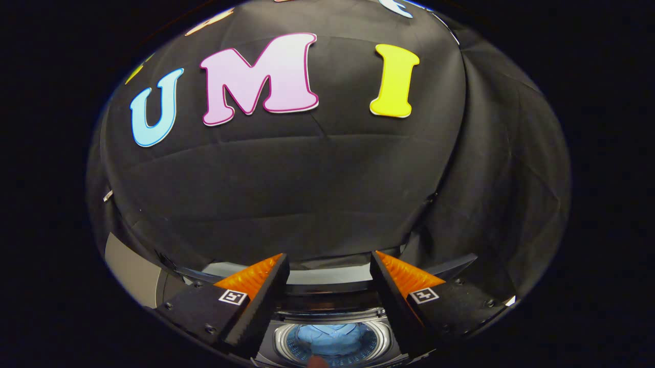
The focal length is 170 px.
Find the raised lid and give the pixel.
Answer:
(332, 276)

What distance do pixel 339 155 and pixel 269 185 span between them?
0.257 meters

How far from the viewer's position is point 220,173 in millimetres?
478

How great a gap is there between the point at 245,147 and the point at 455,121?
76.1 centimetres

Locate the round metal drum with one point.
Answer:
(286, 341)

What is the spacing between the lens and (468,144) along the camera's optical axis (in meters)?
0.457

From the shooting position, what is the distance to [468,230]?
1.665ft

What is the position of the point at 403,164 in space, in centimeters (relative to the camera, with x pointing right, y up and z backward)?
(26.4, 11.1, -56.1)

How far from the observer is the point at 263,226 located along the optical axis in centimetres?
63.7

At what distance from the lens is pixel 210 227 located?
23.56 inches

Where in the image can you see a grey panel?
[130, 271]

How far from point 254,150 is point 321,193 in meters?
0.282

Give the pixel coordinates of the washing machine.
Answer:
(327, 312)

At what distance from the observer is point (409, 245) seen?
88.8cm

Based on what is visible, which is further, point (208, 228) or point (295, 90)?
point (208, 228)

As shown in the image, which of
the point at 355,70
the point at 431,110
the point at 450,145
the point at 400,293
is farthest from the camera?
the point at 450,145

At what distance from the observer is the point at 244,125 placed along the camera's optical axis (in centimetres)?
41.0

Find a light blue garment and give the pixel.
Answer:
(332, 338)

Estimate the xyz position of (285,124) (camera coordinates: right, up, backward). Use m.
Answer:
(-0.129, 0.216, -0.433)

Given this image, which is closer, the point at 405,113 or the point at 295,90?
the point at 295,90

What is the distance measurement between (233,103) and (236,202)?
1.303 ft

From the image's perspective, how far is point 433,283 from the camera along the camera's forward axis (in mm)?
79
